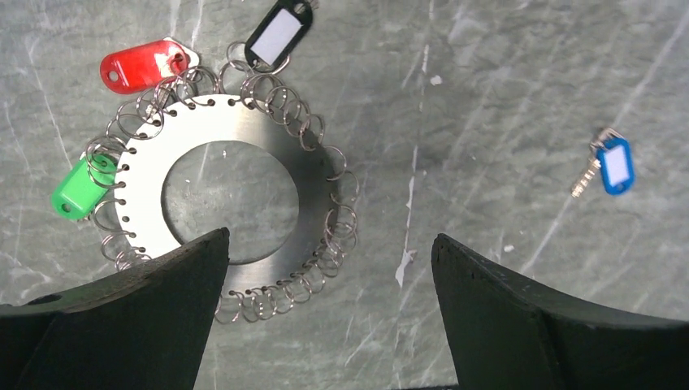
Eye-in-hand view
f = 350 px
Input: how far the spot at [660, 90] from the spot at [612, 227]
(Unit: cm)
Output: 10.6 cm.
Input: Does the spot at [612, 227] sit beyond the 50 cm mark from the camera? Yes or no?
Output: No.
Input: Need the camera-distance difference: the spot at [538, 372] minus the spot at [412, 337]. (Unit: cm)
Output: -22.0 cm.
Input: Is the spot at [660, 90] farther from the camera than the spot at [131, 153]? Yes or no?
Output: Yes.
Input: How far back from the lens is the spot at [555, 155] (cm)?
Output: 25.4 cm.
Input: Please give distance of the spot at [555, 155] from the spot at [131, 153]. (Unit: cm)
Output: 28.6 cm.
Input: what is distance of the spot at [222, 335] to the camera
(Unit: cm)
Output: 26.2 cm.
